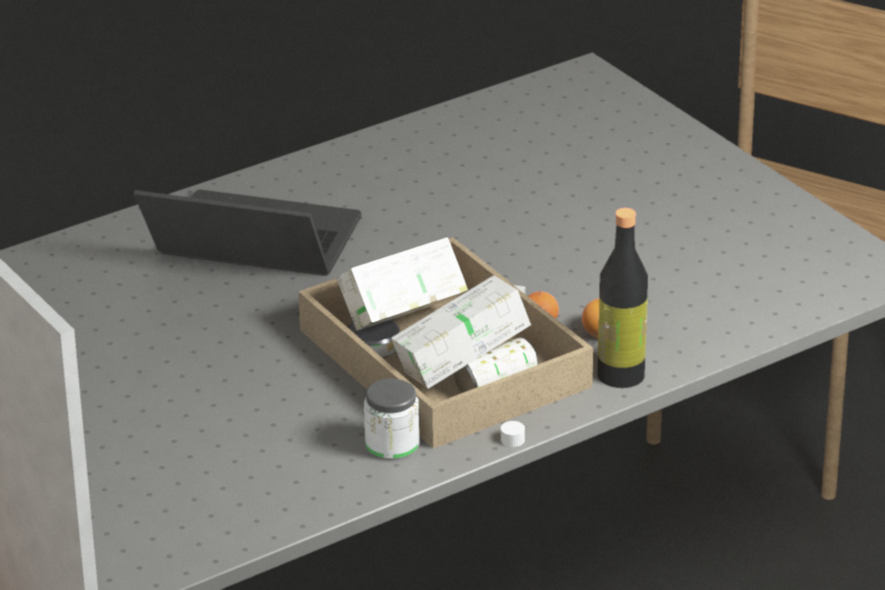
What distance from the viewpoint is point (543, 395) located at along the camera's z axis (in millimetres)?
4600

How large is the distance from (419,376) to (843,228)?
2.973 ft

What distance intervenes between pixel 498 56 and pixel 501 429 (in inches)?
112.42

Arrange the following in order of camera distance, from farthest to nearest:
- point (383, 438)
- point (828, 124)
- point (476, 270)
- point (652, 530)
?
point (828, 124) > point (652, 530) > point (476, 270) > point (383, 438)

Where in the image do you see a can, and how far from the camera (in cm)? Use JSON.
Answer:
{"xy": [496, 364], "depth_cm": 460.1}

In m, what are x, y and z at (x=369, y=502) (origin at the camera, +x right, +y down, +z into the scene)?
(-0.110, 0.312, 4.402)

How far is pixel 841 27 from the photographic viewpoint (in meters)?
5.651

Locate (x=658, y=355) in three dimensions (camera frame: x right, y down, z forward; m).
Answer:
(0.348, 0.097, 4.729)

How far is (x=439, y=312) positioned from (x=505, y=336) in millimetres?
111

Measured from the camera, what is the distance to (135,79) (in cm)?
718.2

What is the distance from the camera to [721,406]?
5986 millimetres

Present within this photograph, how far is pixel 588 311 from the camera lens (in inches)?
186.86

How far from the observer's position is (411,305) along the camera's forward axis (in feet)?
15.447

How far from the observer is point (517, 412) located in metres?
4.586

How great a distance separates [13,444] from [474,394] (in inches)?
29.28

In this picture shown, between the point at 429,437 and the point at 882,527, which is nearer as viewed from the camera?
the point at 429,437

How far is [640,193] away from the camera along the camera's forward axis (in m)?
5.160

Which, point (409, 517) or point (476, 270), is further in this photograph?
point (409, 517)

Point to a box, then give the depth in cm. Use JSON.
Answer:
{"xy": [402, 284], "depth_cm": 471.1}
